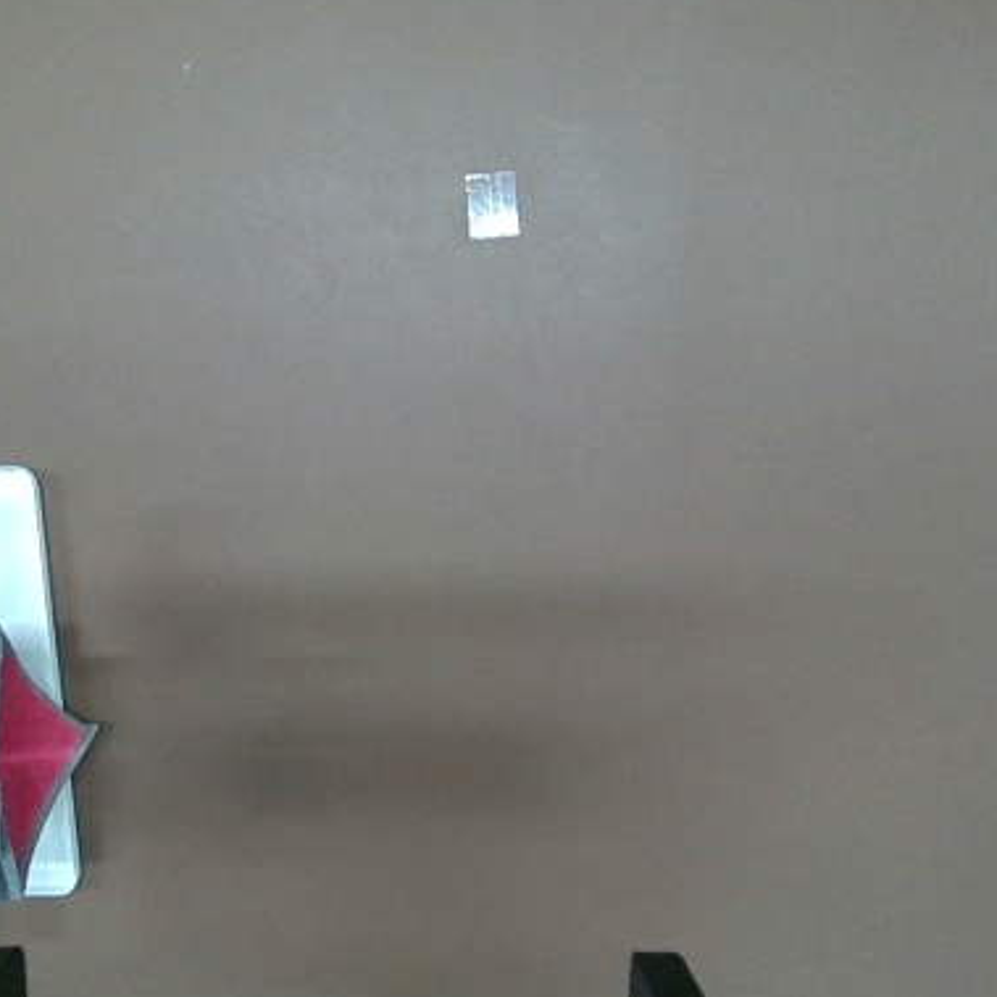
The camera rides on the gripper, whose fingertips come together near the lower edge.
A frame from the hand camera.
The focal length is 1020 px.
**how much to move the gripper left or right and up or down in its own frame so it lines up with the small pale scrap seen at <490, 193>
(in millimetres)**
right: 55 mm, then up: 224 mm

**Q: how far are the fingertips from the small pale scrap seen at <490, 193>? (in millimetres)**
approx. 423 mm

